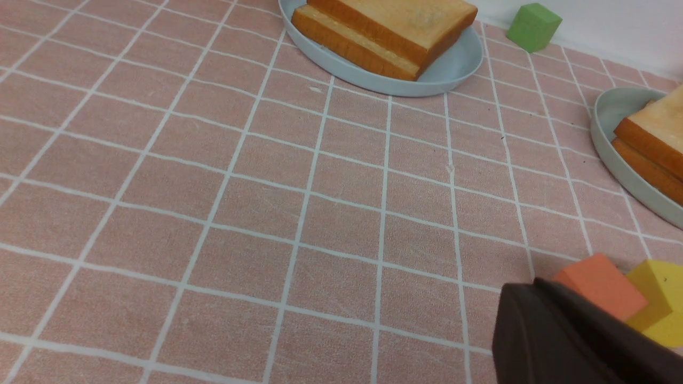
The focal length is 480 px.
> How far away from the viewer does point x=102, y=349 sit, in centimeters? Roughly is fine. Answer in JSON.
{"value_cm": 20}
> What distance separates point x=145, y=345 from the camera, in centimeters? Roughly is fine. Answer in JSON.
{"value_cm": 21}
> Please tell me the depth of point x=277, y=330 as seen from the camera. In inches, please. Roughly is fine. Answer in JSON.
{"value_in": 9}
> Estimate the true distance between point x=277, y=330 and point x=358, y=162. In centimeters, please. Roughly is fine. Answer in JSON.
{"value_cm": 14}
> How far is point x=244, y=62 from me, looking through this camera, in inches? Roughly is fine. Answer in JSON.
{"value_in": 14}
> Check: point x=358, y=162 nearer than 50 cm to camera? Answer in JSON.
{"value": true}
